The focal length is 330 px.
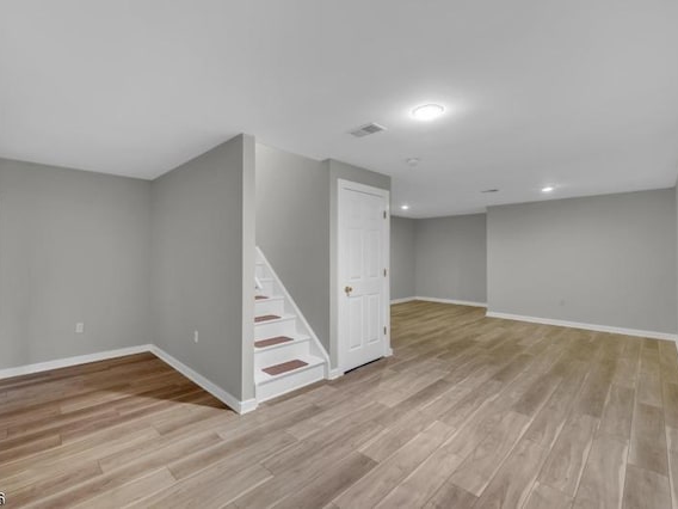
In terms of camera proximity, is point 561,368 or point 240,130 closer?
point 240,130

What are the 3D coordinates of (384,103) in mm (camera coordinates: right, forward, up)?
(321, 2357, 1078)

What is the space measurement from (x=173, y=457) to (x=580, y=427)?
10.2ft

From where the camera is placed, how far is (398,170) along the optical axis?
423 centimetres

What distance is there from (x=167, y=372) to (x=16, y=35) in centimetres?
329

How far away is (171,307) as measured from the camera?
13.0 feet

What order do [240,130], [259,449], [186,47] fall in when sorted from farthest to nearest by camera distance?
[240,130], [259,449], [186,47]

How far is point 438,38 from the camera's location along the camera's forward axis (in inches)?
65.3

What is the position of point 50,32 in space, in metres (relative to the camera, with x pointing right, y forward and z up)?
(-1.40, 1.51, 1.07)

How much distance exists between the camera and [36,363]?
361 cm

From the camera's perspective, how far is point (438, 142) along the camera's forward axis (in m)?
3.21

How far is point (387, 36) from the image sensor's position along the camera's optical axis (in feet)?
5.35

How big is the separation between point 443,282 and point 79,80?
8886 mm

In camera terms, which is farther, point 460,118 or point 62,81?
point 460,118

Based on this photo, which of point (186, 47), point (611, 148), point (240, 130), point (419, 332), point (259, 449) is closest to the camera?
point (186, 47)

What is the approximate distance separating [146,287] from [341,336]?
2.90m

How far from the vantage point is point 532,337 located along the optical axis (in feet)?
18.2

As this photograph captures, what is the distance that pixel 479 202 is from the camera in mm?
6971

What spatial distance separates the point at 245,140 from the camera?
9.41 feet

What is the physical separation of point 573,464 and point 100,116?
4.20 meters

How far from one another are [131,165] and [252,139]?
1.94m

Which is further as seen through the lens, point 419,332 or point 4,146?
point 419,332

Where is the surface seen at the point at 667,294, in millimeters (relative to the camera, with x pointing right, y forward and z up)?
(5270, 5558, -644)
